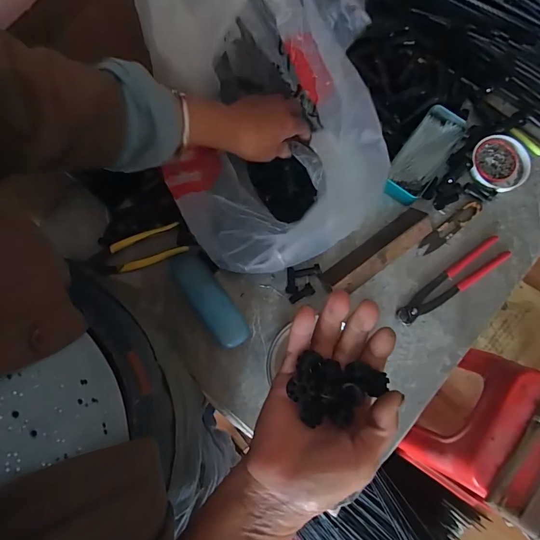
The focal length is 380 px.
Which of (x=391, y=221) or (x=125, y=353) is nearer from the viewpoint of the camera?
(x=125, y=353)

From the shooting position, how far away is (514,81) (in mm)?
640

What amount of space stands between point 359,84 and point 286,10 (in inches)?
3.86

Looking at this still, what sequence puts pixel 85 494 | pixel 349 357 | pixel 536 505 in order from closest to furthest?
pixel 85 494 < pixel 349 357 < pixel 536 505

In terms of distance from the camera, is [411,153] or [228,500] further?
[411,153]

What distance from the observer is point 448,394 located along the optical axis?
1.396 m

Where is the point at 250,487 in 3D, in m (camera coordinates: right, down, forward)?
(-0.013, 0.149, 0.259)

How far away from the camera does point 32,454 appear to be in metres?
0.175

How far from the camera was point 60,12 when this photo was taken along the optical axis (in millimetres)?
431

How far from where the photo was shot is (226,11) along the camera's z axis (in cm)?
32.5

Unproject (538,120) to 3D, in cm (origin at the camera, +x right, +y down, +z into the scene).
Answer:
(45.0, -25.0, 63.2)

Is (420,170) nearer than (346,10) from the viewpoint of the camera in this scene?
No

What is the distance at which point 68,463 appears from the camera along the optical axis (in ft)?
0.602

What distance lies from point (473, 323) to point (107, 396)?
51.9cm

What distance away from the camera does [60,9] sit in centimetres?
42.7

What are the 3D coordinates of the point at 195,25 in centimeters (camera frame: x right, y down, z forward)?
(-6.4, -21.0, 32.4)

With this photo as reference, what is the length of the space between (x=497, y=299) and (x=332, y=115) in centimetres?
40.0

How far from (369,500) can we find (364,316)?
113.0 cm

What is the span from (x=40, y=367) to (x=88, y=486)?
2.59 inches

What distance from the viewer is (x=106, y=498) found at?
0.184 metres

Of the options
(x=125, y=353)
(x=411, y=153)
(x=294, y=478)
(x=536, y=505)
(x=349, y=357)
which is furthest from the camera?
(x=536, y=505)

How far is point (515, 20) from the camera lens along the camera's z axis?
643 millimetres

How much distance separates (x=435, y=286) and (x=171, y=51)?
46.5cm
